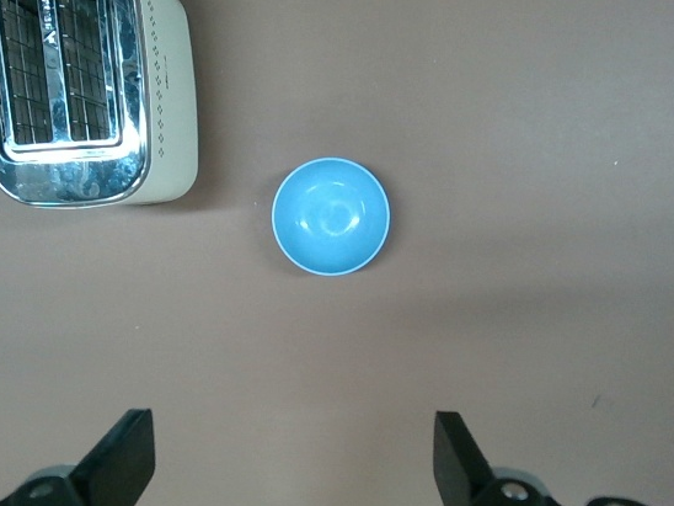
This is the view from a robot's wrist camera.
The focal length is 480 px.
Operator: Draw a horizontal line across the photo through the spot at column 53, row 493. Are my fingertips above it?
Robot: yes
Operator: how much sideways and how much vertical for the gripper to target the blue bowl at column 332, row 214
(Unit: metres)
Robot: 0.021 m to the right, 0.080 m up
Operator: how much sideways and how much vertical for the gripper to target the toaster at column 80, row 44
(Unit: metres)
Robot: 0.220 m to the left, 0.240 m up
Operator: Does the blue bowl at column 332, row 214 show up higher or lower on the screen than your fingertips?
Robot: higher
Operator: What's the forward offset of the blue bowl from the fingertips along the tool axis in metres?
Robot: roughly 0.428 m
